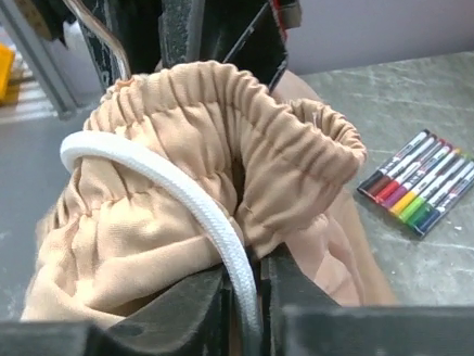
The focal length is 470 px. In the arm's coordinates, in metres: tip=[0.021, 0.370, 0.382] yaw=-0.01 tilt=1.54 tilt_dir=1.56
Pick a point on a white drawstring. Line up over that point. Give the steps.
White drawstring: pixel (100, 144)
Where the gripper would land: (255, 245)
Offset right in the picture ≈ -0.032 m
Offset up in the picture ≈ -0.001 m
Picture right, in the arm's axes = (cos(yaw), sin(yaw)) = (cos(-0.01), sin(-0.01)) = (1.000, -0.010)
Picture up, in the arm's axes = (-sin(yaw), cos(yaw)) = (0.010, 1.000)
Move = offset right · picture right + offset up · picture up = -0.032 · (1.000, -0.010) + (-0.001) · (0.010, 1.000) = (-0.032, -0.001) m
Target = tip + move = (0.021, 0.370) + (-0.032, -0.001) = (-0.011, 0.369) m
Length of the move = √((-0.032)² + (-0.001)²) = 0.032 m
Already lined up (within 0.02 m)? 0.032 ≥ 0.02, so no
